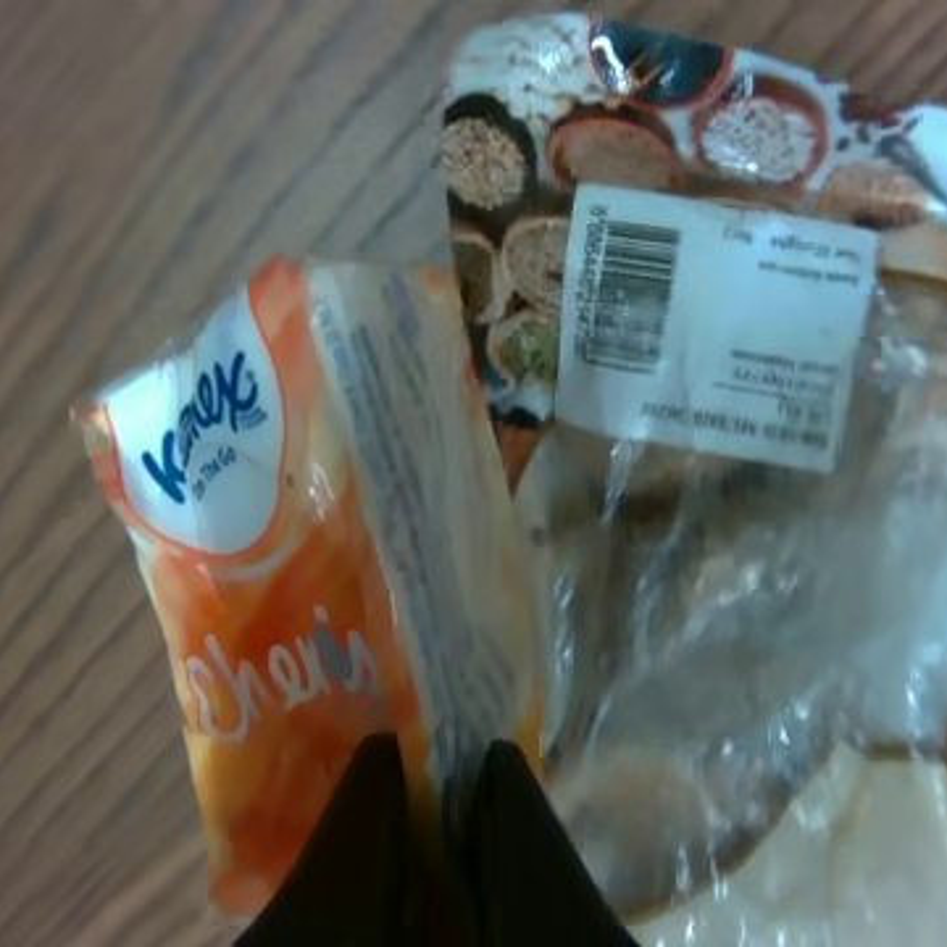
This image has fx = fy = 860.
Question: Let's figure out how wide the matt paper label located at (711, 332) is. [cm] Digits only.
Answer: 4.8

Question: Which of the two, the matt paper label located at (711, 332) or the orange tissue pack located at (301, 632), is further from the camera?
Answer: matt paper label

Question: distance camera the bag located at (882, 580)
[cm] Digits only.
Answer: 15.2

